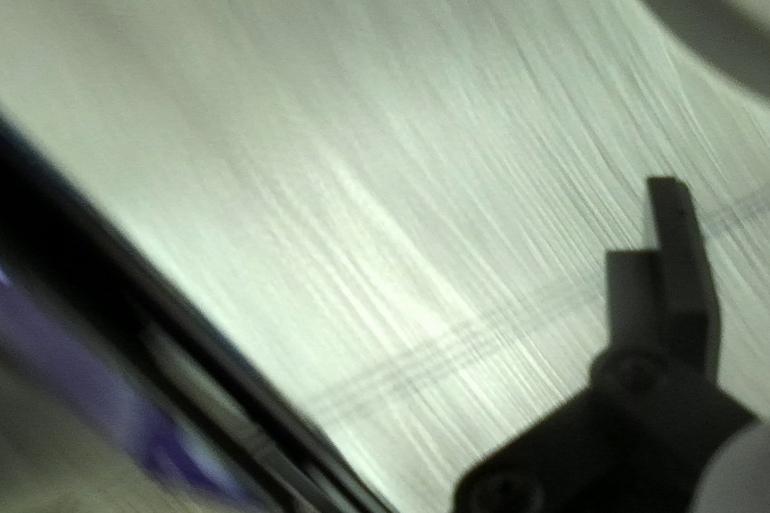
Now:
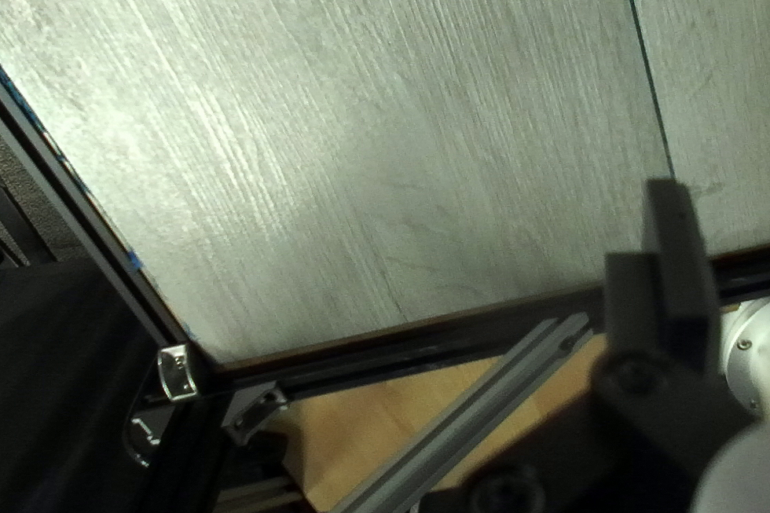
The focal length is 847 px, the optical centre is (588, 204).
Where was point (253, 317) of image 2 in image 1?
out of view
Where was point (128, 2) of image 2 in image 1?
out of view
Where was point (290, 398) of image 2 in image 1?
out of view
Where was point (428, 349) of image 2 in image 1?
out of view
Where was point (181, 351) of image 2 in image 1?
out of view
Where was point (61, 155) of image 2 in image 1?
out of view
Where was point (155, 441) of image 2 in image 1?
out of view
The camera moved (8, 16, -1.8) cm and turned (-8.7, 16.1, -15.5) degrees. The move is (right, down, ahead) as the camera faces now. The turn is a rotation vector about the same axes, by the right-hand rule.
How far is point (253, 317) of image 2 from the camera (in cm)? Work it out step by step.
Same point in image 1: out of view, so can't triangulate
Depth by eye ≈ 51.3 cm
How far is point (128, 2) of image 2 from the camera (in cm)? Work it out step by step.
Same point in image 1: out of view, so can't triangulate
Depth by eye ≈ 39.8 cm
